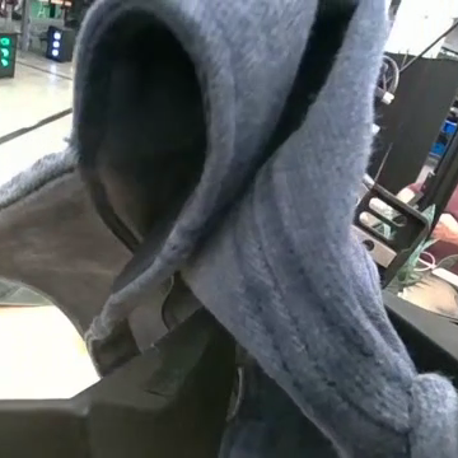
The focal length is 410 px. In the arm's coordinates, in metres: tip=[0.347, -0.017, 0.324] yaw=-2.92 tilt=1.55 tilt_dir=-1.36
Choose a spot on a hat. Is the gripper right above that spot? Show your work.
Hat: pixel (269, 191)
Spot straight below the gripper: below the picture
Offset right in the picture: about -0.021 m
Offset up in the picture: about -0.032 m, ignoring height (the point only appears above the landing spot because of the viewpoint)
Picture right, in the arm's axes = (cos(yaw), sin(yaw)) = (cos(-2.92), sin(-2.92)) = (-0.976, -0.220)
Picture up, in the arm's axes = (-sin(yaw), cos(yaw)) = (0.220, -0.976)
Move = offset right * picture right + offset up * picture up = -0.021 * (-0.976, -0.220) + (-0.032) * (0.220, -0.976) = (0.013, 0.036) m
Goal = tip + move = (0.347, -0.017) + (0.013, 0.036) = (0.360, 0.019) m
Length of the move = sqrt(0.013^2 + 0.036^2) = 0.038 m
Lined up (within 0.02 m)? 0.038 >= 0.02, so no
